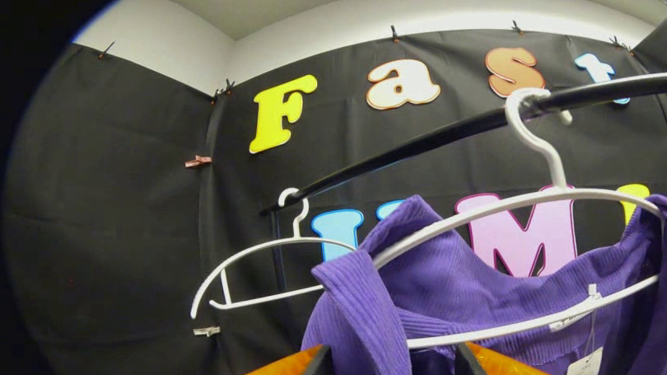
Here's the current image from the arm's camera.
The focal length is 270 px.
**Question:** From where this photo was taken, how far away is the spot at pixel (597, 92)?
Options: 3.9 inches | 2.0 inches
**Answer:** 3.9 inches

**Question:** The spot at pixel (450, 353): less than 3 inches from camera?
Options: Yes | No
**Answer:** No

**Question:** How far away does the black rail at pixel (444, 137) sit from the point where this was shot?
Options: 3.1 inches | 5.1 inches | 8.2 inches | 13.2 inches
**Answer:** 8.2 inches

**Question:** Tell me how far into the scene the spot at pixel (369, 250) sits, measured from the camera.
Options: 5.5 inches | 3.4 inches | 2.2 inches | 1.4 inches
**Answer:** 5.5 inches

**Question:** the spot at pixel (382, 345) vs the spot at pixel (478, 163), which is further away
Options: the spot at pixel (478, 163) | the spot at pixel (382, 345)
**Answer:** the spot at pixel (478, 163)

